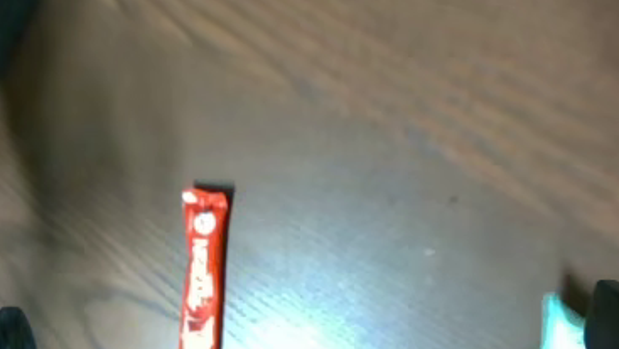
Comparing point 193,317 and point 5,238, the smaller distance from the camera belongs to point 193,317.
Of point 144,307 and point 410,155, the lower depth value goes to point 410,155.
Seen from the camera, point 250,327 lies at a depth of 38 centimetres.
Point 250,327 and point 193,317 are 4 centimetres apart.
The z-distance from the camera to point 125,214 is 41 centimetres.
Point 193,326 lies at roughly 38 centimetres from the camera.
